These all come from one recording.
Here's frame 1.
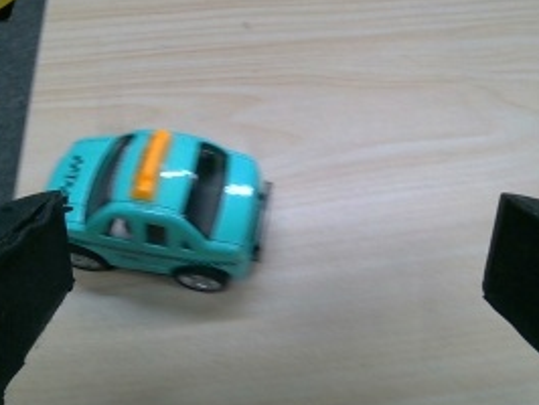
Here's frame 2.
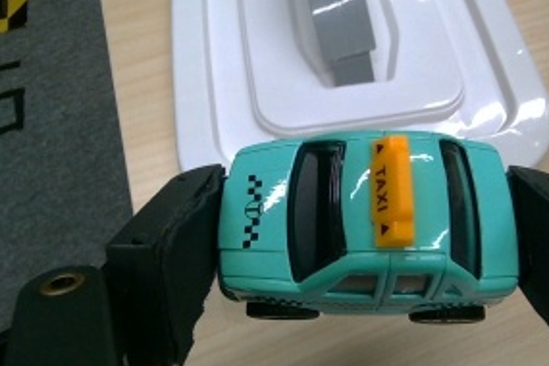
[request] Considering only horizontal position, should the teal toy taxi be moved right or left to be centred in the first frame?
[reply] Right
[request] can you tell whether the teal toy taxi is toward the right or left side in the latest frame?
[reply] Right
